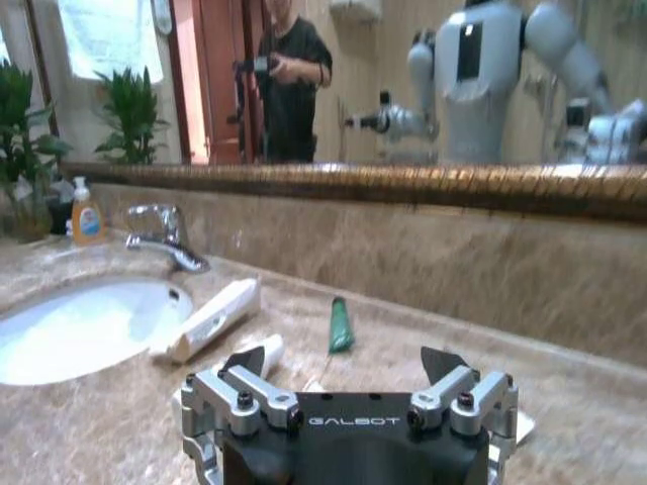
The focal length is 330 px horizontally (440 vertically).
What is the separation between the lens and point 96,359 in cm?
54.1

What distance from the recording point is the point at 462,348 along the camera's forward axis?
1.482ft

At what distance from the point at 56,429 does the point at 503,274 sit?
586mm

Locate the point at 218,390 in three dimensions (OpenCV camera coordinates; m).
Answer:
(-0.045, 0.044, 0.136)

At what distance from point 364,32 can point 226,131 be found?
129.3 centimetres

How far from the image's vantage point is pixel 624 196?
0.369m

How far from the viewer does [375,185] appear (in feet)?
1.743

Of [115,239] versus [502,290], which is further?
[115,239]

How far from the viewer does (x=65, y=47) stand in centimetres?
136.0

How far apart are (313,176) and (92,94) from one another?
54.36 inches

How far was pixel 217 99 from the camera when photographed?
98.74 inches

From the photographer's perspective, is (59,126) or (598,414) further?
(59,126)

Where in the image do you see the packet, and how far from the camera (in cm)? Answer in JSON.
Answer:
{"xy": [207, 318], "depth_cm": 47.8}

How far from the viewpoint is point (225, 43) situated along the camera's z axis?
236.9 cm

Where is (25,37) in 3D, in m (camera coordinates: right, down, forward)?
(-1.174, -0.619, 1.282)

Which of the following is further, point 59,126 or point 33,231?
point 59,126

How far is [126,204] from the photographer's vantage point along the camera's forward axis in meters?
1.074

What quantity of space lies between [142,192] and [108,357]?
56.0 centimetres
